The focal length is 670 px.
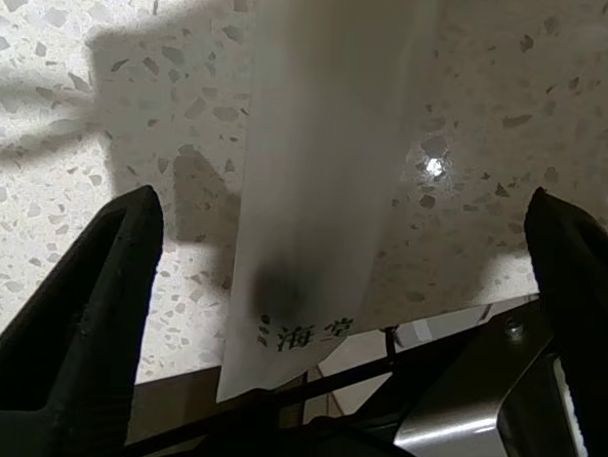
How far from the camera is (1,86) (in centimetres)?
14.1

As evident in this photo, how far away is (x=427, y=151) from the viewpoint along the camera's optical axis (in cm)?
14.9

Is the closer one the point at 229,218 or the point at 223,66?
the point at 223,66

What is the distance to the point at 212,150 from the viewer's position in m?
0.15

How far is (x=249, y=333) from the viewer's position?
0.515 feet

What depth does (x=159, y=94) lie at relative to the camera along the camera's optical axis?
0.468ft

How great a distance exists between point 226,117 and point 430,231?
0.184 feet

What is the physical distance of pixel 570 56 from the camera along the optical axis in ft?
0.44

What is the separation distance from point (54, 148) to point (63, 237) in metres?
0.03

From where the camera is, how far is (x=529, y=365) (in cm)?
31.8

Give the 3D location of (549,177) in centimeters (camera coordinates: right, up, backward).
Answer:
(5.5, 1.2, -15.1)

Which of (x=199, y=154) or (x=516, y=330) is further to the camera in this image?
(x=516, y=330)

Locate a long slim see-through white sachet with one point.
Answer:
(333, 126)

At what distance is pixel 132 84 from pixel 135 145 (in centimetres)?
1.5

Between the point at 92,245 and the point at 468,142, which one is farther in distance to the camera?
the point at 468,142

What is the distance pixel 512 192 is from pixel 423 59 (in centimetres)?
4.4

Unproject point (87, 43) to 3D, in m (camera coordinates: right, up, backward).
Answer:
(-0.044, 0.038, -0.135)

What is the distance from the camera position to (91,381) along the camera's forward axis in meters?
0.09
